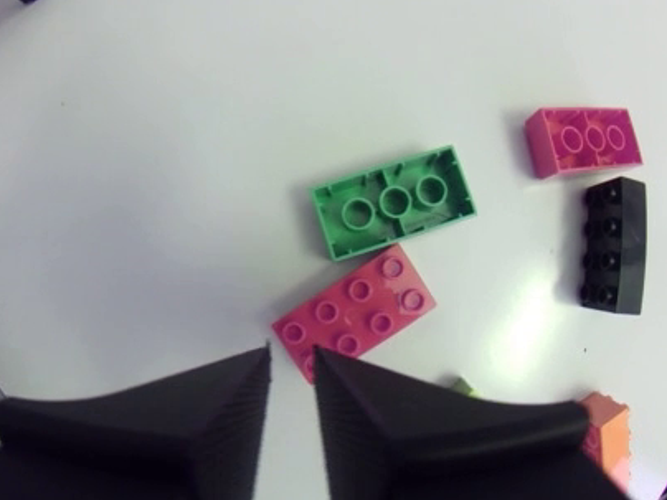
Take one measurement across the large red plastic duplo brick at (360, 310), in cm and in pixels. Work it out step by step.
Real span ≈ 6.4 cm
Opposite edges: (290, 358), (418, 272)
Span in the image = sqrt((418 - 290)^2 + (358 - 272)^2) = 154 px
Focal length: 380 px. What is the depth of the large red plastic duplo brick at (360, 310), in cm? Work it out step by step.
Distance from the camera = focal length * real span / span in the image = 380 * 6.4 / 154 = 15.8 cm
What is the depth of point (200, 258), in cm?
18.0
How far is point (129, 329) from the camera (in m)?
0.186
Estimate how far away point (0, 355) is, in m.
0.203
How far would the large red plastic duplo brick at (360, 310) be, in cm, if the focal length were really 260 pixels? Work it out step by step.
Distance from the camera = focal length * real span / span in the image = 260 * 6.4 / 154 = 10.8 cm
